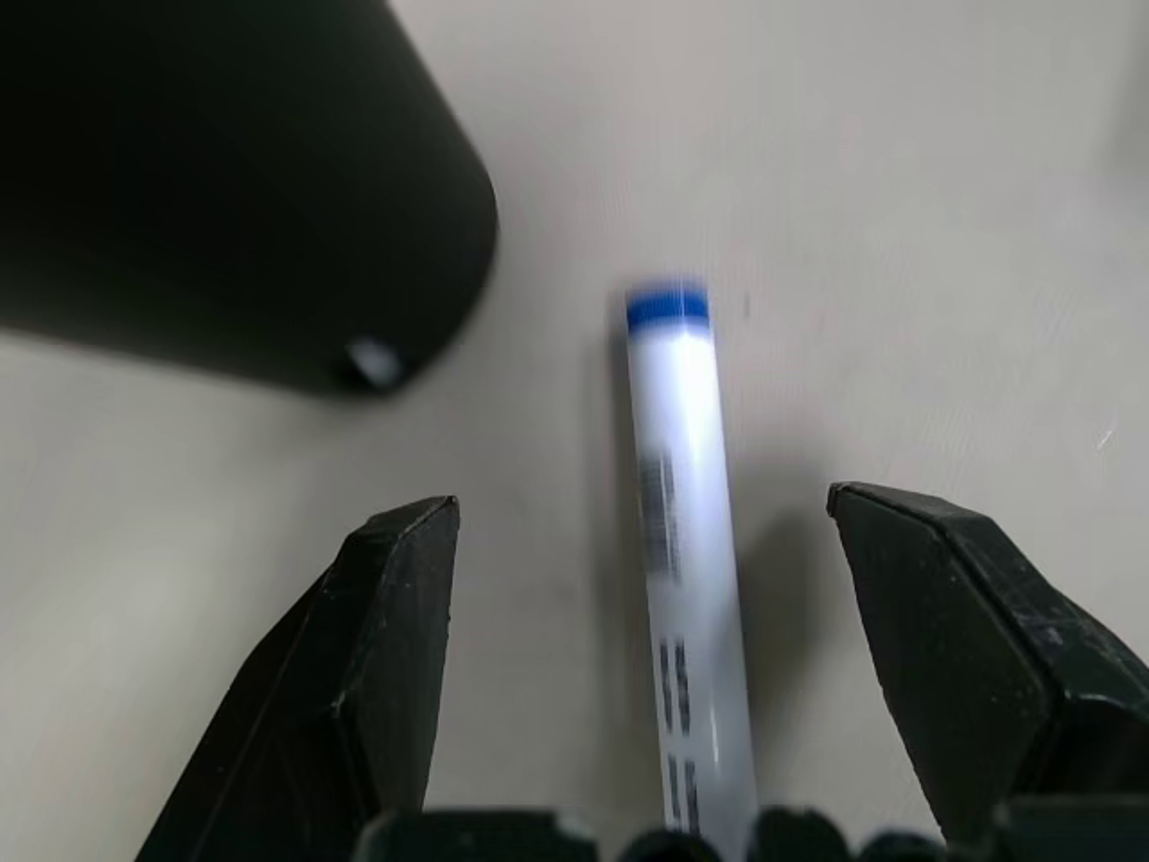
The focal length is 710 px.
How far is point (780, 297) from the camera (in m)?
0.122
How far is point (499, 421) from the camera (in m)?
0.132
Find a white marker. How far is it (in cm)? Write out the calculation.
Position in the image: (684, 494)
Opposite edges: (647, 575), (735, 568)
Size in the image = √((735 - 647)² + (575 - 568)²) = 88 px
True size ≈ 1.3 cm
Distance from the camera = focal length · true size / size in the image = 710 · 1.3 / 88 = 10.5 cm
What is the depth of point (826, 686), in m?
0.108
